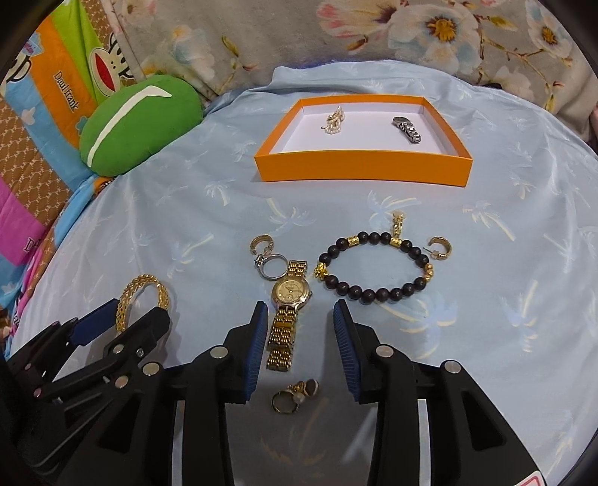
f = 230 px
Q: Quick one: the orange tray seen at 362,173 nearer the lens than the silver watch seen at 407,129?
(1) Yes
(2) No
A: (1)
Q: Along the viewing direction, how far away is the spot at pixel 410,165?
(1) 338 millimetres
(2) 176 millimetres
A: (2)
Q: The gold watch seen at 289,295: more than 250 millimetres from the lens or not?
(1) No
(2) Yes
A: (1)
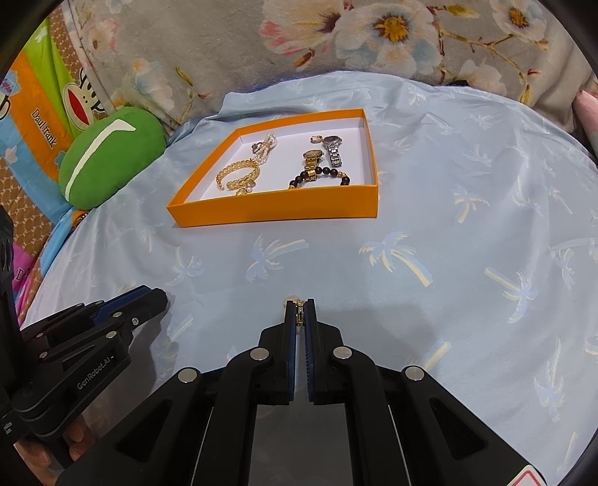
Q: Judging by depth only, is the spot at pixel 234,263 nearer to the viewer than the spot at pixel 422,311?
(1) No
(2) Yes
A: (1)
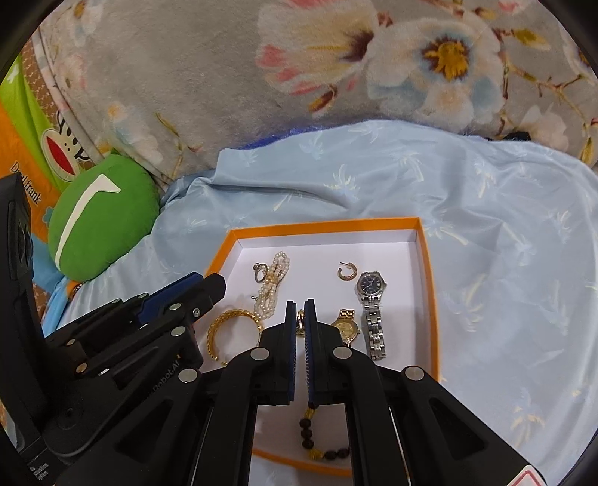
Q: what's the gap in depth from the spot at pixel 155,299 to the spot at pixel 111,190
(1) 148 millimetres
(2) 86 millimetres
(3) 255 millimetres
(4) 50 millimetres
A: (3)
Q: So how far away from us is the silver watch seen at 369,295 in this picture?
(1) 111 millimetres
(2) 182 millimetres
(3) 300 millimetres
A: (2)
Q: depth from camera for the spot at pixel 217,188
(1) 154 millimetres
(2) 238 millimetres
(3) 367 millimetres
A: (3)
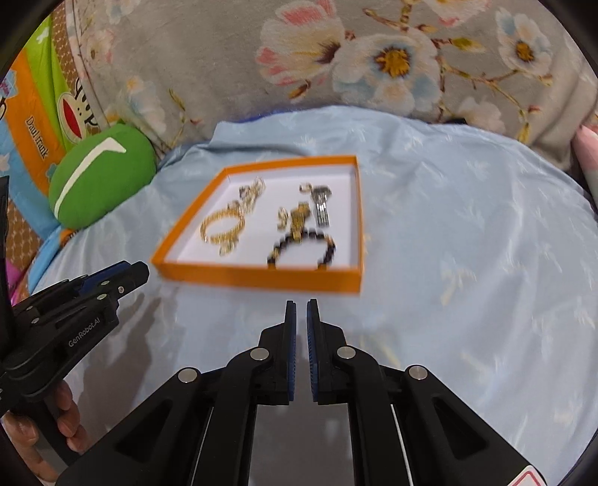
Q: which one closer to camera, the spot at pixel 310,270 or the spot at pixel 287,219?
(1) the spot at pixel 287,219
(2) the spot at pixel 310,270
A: (2)
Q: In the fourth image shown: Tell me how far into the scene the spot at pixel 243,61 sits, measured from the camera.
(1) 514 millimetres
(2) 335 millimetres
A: (2)
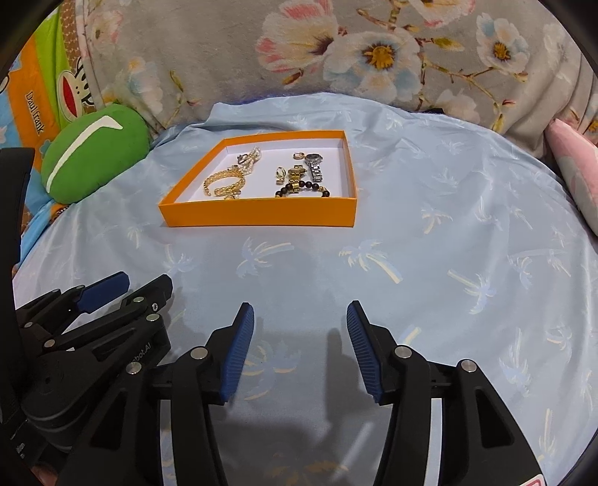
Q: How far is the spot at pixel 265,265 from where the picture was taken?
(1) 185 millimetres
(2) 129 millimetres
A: (1)
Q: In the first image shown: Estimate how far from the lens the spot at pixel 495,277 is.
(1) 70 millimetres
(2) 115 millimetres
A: (2)
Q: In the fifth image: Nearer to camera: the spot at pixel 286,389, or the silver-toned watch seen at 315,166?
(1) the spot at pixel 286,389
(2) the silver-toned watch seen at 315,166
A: (1)
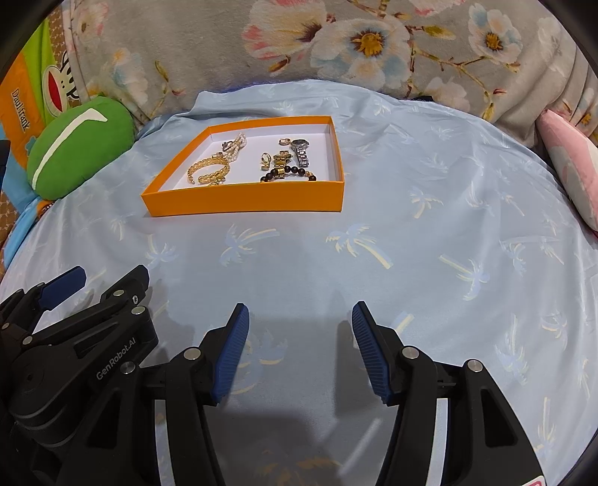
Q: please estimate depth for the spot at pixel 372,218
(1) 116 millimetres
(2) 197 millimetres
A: (2)
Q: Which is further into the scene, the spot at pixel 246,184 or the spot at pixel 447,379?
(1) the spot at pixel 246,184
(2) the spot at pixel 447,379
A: (1)
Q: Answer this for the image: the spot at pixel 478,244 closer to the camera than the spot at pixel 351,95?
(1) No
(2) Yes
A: (2)
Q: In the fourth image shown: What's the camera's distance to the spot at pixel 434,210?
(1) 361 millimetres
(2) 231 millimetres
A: (2)
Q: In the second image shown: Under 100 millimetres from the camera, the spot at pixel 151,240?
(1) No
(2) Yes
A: (1)
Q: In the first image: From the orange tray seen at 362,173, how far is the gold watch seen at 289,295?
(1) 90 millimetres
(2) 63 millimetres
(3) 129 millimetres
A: (3)
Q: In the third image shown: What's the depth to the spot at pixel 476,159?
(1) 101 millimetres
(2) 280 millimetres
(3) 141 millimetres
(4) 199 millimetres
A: (4)
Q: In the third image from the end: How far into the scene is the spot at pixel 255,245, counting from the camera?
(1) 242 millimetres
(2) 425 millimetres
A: (1)
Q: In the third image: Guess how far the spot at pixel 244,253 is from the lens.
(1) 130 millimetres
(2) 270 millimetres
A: (2)
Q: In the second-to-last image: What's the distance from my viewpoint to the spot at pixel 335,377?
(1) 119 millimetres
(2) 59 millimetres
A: (1)
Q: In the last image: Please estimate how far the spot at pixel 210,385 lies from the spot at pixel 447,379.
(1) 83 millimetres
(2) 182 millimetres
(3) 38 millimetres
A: (1)
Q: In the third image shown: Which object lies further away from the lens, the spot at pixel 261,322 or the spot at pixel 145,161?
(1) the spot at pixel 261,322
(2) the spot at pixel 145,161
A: (2)
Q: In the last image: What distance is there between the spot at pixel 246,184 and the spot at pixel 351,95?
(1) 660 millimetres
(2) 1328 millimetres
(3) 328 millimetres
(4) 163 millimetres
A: (3)
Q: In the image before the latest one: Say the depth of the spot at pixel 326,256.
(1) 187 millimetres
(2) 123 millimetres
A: (1)
